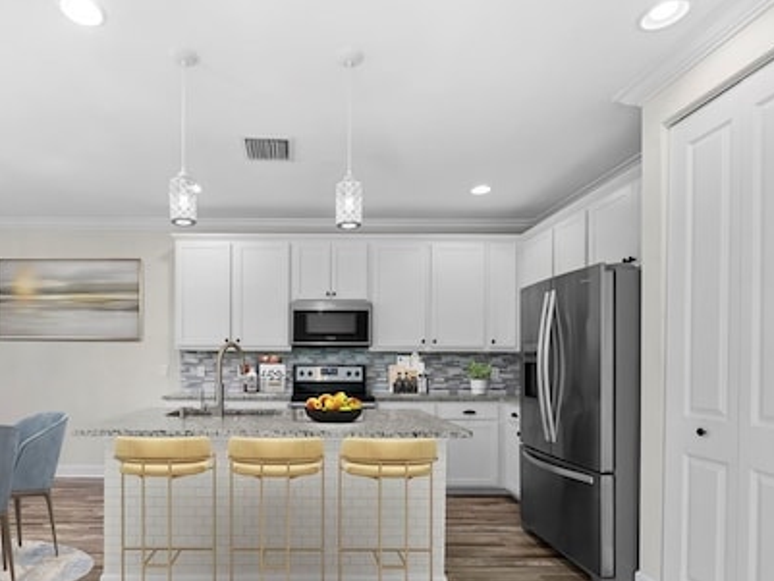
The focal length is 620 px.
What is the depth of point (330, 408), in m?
3.262
